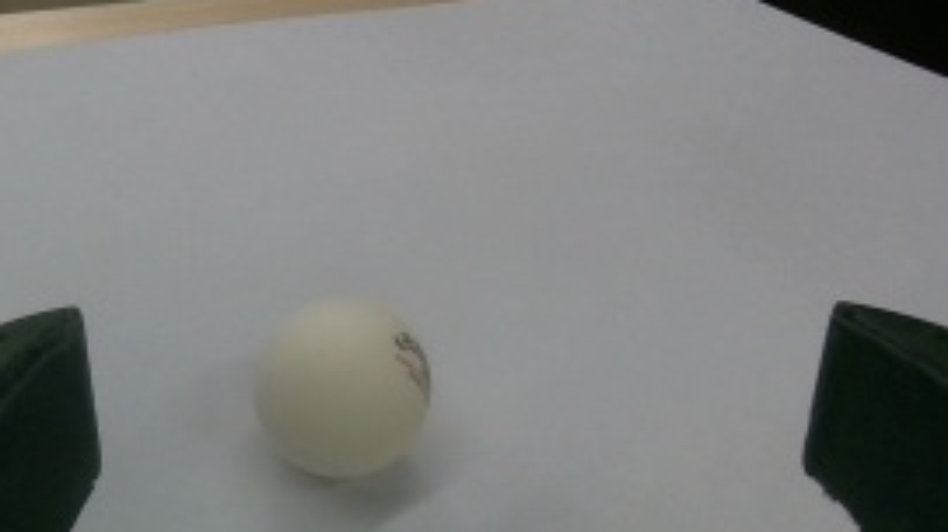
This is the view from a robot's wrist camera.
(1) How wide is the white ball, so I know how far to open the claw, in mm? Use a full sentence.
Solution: Width-wise, the white ball comes in at 36 mm.
